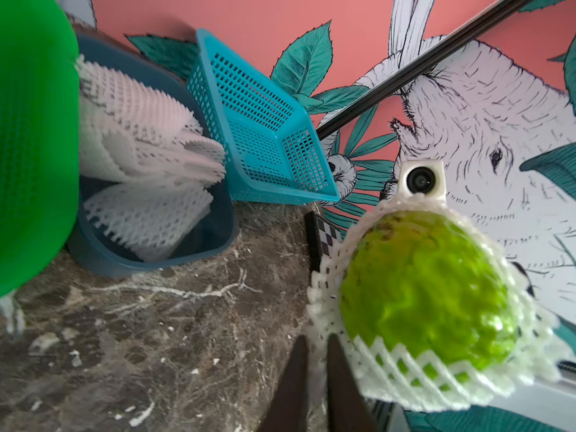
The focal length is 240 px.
What depth would a depth sensor at the camera report for the marble?
[A] 4.6 in
[B] 9.3 in
[C] 37.9 in
[D] 18.7 in
[B] 9.3 in
What planar move lines the claw up with the marble, no forward motion?
[A] 7.1 in left, 5.4 in up
[B] 7.1 in right, 5.4 in down
[C] 7.1 in right, 5.4 in up
[D] 7.1 in left, 5.4 in down
[D] 7.1 in left, 5.4 in down
I need to line up with the fruit. How far sideways?
[A] 1.6 in right
[B] 1.6 in left
[A] 1.6 in right
In the camera's picture, would you move the gripper up or down to point at the fruit?
[A] down
[B] up
[B] up
